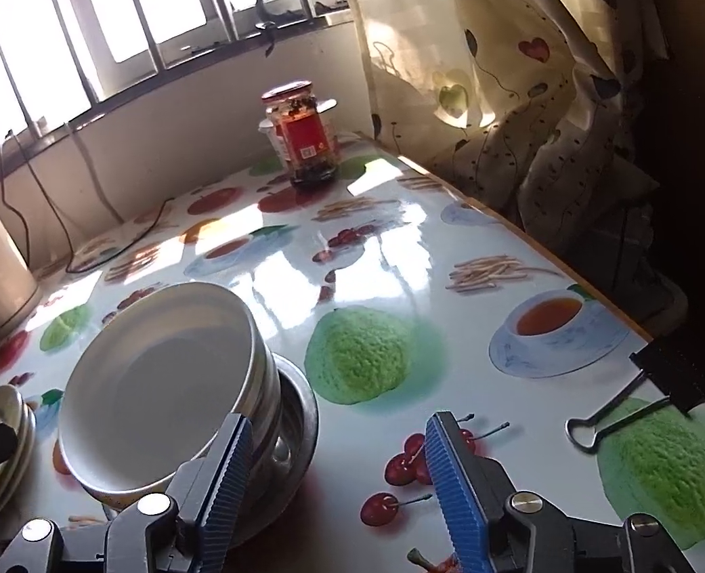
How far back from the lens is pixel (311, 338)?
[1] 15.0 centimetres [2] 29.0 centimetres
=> 2
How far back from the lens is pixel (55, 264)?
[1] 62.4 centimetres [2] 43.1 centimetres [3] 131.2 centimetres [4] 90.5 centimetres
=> 1
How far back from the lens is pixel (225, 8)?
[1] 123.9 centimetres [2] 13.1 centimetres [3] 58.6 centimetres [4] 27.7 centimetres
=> 3
